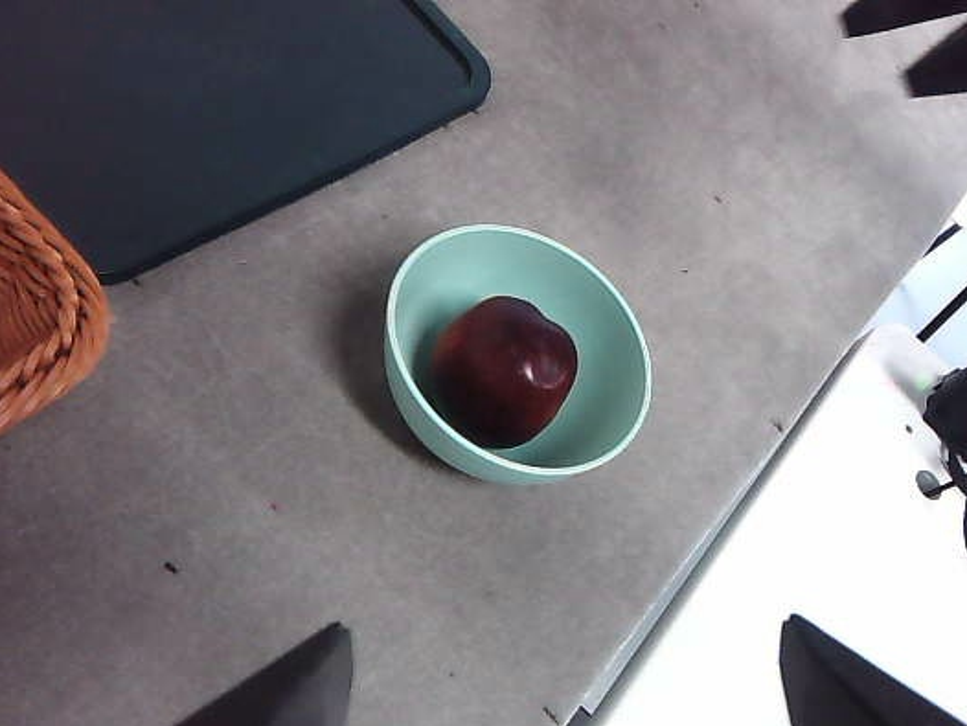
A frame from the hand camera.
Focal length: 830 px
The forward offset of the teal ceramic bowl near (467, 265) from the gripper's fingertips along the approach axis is 28.1 cm.
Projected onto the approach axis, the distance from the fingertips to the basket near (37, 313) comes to 16.4 cm.
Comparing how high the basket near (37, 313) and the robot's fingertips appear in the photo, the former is higher.
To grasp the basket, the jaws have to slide left.
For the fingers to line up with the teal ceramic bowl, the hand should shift 4.7 cm to the left.
